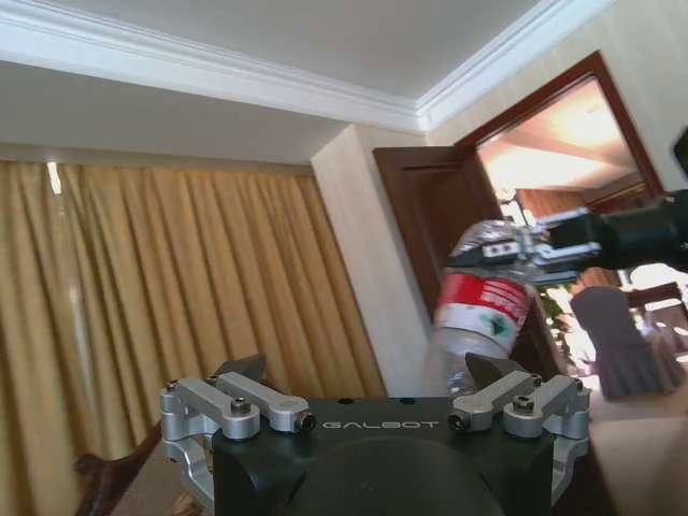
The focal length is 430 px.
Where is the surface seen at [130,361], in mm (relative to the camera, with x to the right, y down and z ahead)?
(-1058, 483, 2070)

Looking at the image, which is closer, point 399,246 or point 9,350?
point 9,350

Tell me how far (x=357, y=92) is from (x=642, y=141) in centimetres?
152.5

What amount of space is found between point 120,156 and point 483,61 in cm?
218.1

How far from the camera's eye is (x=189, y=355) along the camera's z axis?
7.476ft

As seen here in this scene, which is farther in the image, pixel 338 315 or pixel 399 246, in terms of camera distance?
pixel 338 315

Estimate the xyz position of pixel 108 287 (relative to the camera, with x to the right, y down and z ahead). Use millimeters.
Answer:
(-1195, 120, 2115)

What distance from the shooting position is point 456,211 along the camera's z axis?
2505 millimetres

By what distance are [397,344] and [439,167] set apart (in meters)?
1.08

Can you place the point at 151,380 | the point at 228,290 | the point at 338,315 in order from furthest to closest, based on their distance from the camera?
the point at 338,315, the point at 228,290, the point at 151,380

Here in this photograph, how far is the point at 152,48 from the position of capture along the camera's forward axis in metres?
1.73

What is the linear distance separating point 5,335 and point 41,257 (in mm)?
379

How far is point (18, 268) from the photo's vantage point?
74.31 inches

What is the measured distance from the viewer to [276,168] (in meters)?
3.02

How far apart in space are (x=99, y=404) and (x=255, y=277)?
110.5cm

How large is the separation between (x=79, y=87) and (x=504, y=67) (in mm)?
2220

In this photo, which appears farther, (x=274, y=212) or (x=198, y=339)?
(x=274, y=212)

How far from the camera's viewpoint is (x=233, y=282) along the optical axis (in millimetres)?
2580

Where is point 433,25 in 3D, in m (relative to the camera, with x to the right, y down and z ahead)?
(0.455, -1.233, 2.173)

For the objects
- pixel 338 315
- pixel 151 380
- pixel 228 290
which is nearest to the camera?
pixel 151 380

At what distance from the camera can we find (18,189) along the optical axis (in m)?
1.99

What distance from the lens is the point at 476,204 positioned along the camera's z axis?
103.52 inches

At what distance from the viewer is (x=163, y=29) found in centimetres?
172.0
